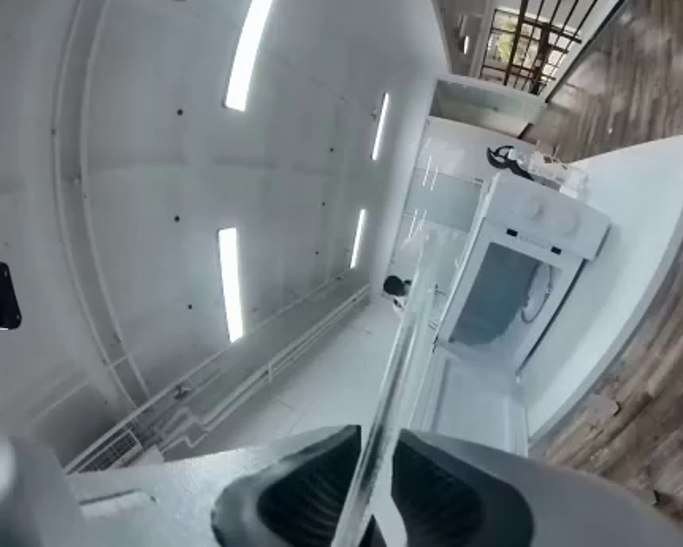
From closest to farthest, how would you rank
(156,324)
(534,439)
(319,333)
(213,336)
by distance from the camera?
(534,439) < (156,324) < (213,336) < (319,333)

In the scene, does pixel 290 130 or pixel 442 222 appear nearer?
pixel 290 130

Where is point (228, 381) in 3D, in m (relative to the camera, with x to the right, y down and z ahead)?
(-1.395, 1.250, 2.607)

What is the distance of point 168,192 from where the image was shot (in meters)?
1.941

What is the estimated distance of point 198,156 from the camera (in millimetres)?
2086

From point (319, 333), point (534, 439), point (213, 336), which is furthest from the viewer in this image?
point (319, 333)

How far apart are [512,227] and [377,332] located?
4152mm

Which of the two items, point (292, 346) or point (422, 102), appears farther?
point (422, 102)

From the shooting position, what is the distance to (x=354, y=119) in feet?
13.457

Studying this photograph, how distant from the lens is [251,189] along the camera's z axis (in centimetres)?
280.2

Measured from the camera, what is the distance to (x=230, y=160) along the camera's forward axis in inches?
95.47

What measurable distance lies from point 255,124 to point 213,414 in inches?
121.56

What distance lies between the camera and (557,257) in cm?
33.3

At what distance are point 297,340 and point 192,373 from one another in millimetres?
1456

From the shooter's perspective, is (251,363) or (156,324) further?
(251,363)

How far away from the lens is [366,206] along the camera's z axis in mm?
4998

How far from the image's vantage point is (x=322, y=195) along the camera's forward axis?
13.575 feet

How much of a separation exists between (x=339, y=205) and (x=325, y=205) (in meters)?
0.520

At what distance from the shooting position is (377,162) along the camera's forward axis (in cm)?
461.0

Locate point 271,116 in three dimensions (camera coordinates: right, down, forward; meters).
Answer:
(-0.854, -1.874, 2.662)

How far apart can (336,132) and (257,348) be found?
362.2 centimetres

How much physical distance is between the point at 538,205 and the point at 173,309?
2.871 metres

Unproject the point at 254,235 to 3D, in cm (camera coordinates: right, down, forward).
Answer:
(-112.1, -50.2, 307.3)
